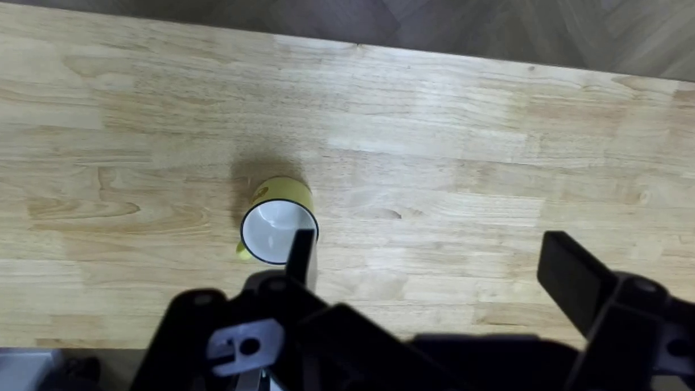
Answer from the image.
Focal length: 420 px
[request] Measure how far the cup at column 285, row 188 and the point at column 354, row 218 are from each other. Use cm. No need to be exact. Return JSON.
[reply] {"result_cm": 13}
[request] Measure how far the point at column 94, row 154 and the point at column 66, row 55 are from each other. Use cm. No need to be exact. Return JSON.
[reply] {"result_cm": 12}
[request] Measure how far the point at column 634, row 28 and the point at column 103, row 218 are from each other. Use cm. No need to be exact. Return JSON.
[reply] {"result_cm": 162}
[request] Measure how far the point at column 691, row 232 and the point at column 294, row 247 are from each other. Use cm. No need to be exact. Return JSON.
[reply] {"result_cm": 80}
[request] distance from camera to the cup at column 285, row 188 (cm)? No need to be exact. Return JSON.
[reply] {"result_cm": 53}
